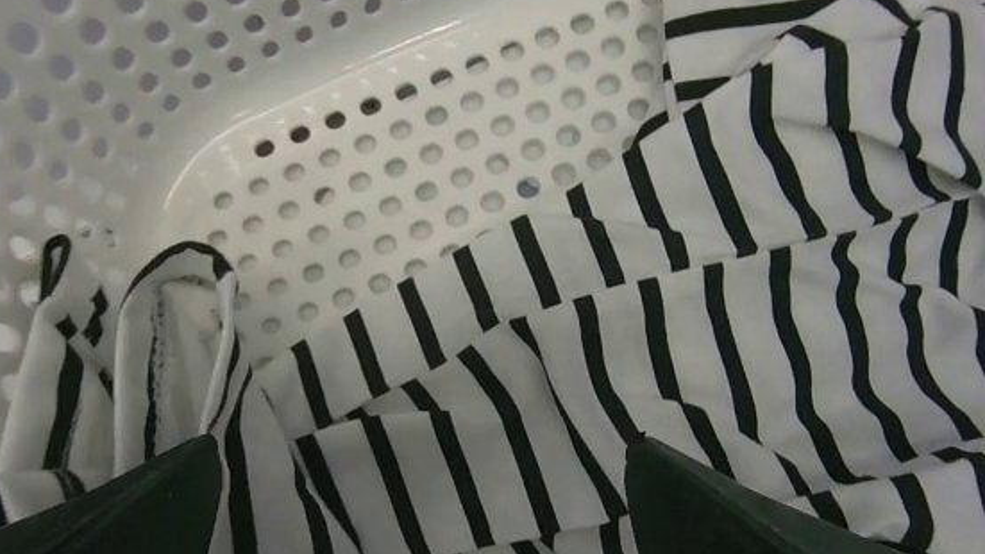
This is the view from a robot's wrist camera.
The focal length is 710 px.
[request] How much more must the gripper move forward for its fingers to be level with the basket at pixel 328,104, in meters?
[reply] Estimated 0.122 m.
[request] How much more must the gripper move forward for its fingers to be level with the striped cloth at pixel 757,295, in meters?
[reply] Estimated 0.062 m.
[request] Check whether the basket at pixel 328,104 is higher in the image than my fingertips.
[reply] Yes.
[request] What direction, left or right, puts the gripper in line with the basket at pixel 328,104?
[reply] For the basket at pixel 328,104, it's left.
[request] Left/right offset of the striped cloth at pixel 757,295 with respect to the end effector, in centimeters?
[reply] Probably 9.5 cm right.
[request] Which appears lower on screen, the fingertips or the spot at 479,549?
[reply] In the picture, the spot at 479,549 appears lower than the fingertips.
